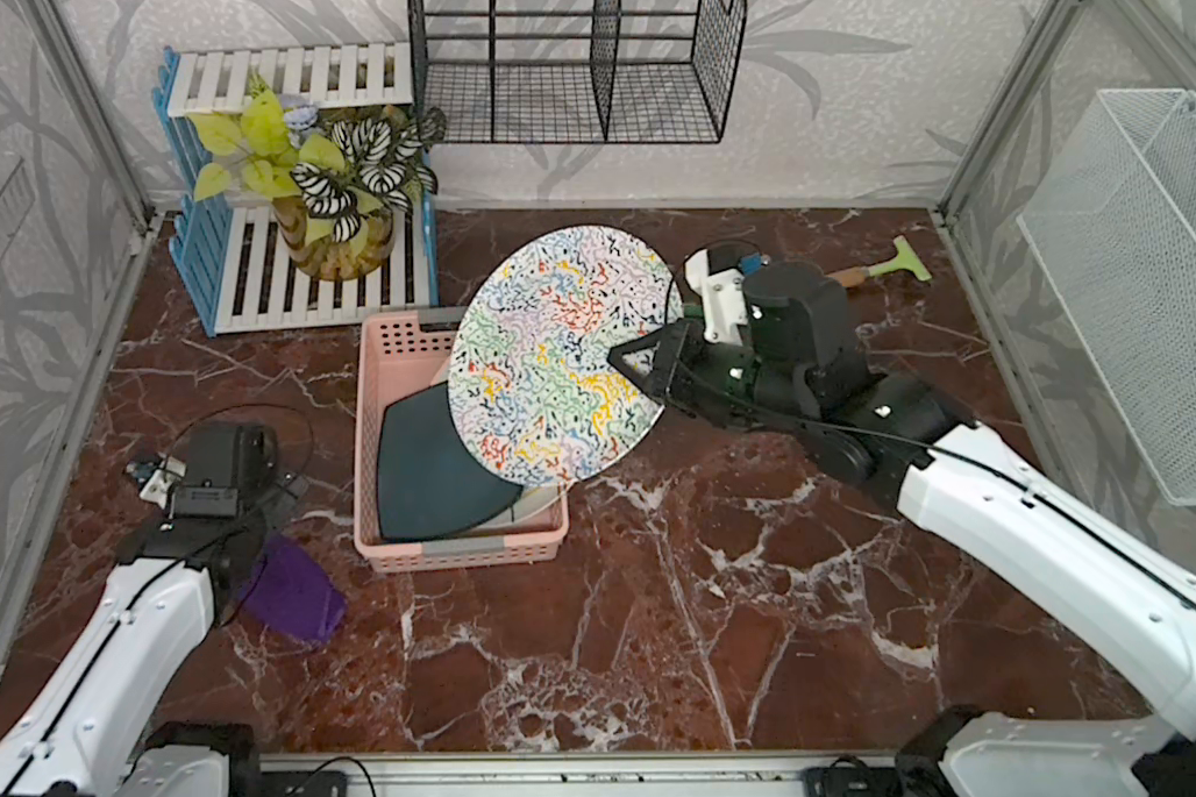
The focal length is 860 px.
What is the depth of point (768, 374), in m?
0.64
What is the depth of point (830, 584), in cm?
88.9
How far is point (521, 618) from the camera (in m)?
0.87
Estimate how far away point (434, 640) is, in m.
0.85
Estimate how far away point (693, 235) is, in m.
1.20
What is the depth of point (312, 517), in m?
0.94
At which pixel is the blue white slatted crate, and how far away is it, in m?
(232, 270), 1.141 m
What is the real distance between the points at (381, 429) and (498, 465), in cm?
25.1
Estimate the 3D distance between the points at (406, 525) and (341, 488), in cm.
9.3
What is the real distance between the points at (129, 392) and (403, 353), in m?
0.34
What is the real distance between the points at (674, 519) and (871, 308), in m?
0.42
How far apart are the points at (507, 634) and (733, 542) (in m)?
0.26
